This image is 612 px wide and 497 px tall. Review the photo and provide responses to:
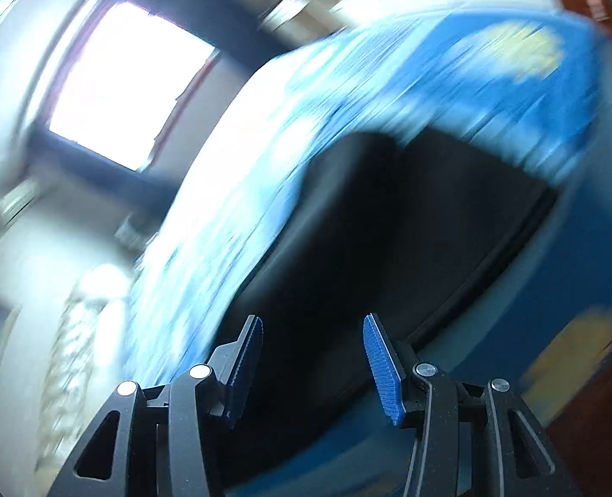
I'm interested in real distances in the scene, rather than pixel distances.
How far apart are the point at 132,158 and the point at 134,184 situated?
39.7 centimetres

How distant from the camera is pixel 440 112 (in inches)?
7.81

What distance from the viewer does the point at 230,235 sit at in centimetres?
47.2

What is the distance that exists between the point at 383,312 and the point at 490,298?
3.04 inches

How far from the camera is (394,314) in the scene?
0.170 metres

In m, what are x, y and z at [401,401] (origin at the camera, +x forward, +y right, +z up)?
(0.066, 0.029, -0.046)

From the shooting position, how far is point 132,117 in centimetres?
240.7

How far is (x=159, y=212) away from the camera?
9.539 ft

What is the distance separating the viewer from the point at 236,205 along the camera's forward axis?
0.507 m

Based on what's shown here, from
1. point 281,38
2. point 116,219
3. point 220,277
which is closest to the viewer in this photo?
point 220,277

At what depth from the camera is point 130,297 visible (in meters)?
1.668

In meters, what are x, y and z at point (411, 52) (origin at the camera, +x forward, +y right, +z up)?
(0.265, 0.144, 0.276)

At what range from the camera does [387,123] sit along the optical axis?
25.2cm

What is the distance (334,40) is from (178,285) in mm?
798

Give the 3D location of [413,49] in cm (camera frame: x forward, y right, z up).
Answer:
(26.4, 14.7, 28.3)

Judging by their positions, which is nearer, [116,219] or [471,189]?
[471,189]

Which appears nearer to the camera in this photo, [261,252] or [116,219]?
[261,252]

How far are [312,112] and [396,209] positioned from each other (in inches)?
11.77

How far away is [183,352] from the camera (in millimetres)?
468

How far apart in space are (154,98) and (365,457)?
356.7 centimetres

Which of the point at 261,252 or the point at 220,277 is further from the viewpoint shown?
the point at 220,277

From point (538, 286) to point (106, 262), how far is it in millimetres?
2962

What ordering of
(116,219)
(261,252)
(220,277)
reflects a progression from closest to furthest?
(261,252) < (220,277) < (116,219)
